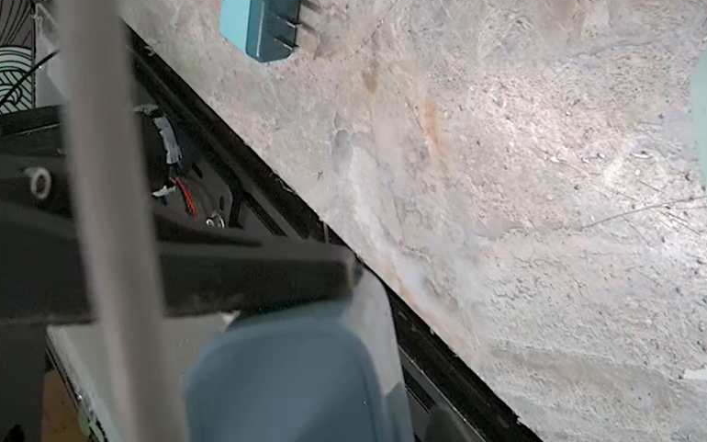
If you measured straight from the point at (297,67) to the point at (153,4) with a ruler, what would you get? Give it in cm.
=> Roughly 17.6cm
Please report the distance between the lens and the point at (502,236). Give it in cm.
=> Roughly 29.8cm
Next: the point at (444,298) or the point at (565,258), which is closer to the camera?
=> The point at (565,258)
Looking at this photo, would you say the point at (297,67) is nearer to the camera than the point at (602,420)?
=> No
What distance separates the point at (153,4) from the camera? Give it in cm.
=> Roughly 46.1cm
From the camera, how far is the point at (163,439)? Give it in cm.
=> Roughly 6.7cm
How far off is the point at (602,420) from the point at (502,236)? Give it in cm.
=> Roughly 7.9cm
